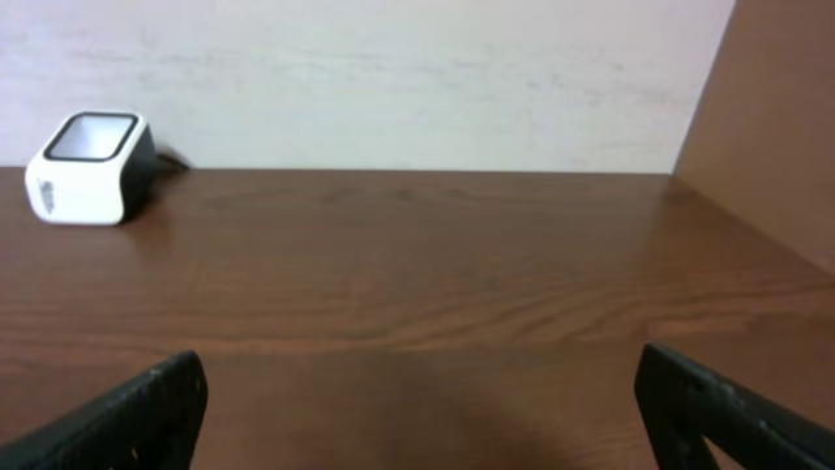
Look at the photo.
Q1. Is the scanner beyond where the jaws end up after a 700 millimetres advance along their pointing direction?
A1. No.

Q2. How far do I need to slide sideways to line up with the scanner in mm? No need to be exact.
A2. Left: 314 millimetres.

